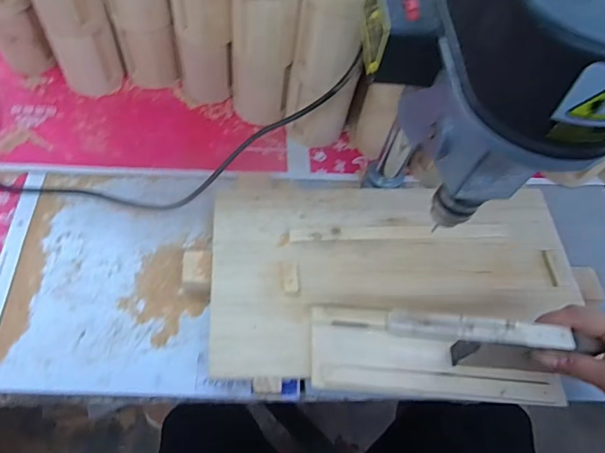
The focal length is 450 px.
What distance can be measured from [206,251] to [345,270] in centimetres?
15.1

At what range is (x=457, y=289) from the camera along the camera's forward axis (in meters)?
0.50

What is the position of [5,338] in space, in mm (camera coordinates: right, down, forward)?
(-303, 114, 441)

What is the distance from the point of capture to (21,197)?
1.694 ft

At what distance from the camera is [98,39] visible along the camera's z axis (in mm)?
536

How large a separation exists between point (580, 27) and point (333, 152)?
40.5 centimetres

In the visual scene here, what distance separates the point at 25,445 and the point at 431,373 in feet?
3.18

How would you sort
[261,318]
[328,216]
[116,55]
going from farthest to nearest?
1. [116,55]
2. [328,216]
3. [261,318]

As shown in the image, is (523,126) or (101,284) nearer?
(523,126)

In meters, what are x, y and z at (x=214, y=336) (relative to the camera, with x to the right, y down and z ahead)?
(-0.087, 0.107, 0.443)

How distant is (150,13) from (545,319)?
515 mm

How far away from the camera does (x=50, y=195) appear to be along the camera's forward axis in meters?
0.52

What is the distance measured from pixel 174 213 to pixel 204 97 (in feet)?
0.61

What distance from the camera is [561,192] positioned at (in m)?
0.63

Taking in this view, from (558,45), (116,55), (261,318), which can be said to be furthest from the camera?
(116,55)

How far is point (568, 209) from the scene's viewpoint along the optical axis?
2.020 feet

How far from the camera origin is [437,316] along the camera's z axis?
38.4 cm

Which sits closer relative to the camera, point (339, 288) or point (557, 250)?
point (339, 288)

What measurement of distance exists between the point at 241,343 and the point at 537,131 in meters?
0.32

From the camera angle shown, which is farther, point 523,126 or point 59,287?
point 59,287

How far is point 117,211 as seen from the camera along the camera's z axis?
52.7cm

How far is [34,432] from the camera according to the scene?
0.98m

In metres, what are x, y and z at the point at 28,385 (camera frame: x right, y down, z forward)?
(-0.267, 0.155, 0.425)
